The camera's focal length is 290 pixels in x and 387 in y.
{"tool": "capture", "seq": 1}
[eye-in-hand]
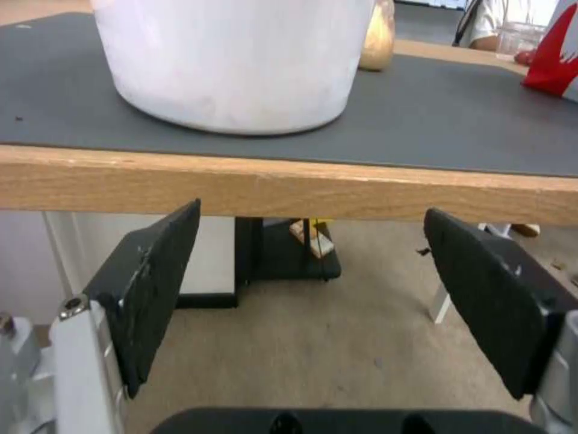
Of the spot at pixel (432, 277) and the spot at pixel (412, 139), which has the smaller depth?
the spot at pixel (412, 139)
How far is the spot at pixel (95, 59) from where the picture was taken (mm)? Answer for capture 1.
roughly 290 mm
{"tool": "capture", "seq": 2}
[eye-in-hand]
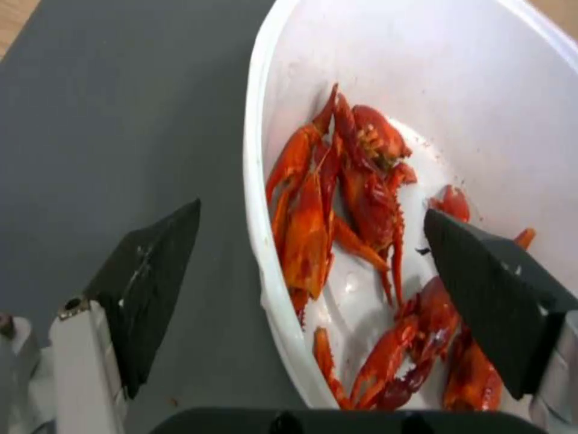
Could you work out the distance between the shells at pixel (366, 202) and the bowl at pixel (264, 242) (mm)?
roughly 99 mm
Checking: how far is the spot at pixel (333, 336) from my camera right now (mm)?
roughly 180 mm
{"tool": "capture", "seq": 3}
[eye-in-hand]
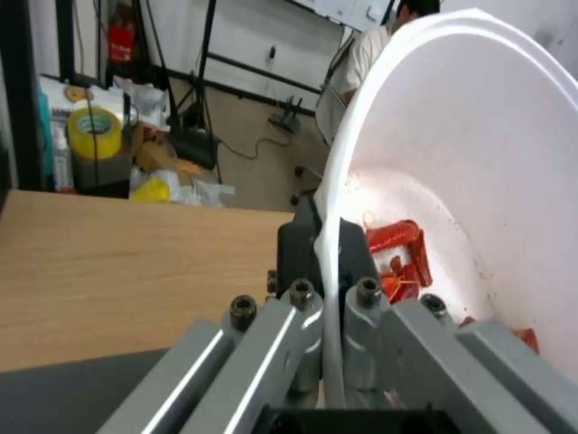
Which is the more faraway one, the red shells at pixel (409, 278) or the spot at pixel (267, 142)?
the spot at pixel (267, 142)
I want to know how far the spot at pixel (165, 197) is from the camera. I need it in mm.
roughly 1633 mm
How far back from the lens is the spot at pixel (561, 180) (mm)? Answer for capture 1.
roughly 212 mm
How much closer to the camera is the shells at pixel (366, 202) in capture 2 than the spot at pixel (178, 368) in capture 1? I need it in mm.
756 mm
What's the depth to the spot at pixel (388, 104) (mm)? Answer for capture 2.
roughly 223 mm
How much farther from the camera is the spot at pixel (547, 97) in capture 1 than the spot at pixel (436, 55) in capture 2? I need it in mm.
217 mm
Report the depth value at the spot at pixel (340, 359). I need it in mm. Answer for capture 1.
roughly 1020 mm
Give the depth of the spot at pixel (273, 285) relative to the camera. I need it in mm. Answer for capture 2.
roughly 103 mm
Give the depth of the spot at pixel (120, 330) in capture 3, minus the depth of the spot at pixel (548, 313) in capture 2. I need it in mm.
379 mm
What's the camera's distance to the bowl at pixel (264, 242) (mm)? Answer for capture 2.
roughly 106 mm
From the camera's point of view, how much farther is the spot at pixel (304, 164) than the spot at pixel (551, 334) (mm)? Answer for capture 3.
roughly 2593 mm
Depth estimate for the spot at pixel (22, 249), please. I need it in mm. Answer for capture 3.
roughly 466 mm
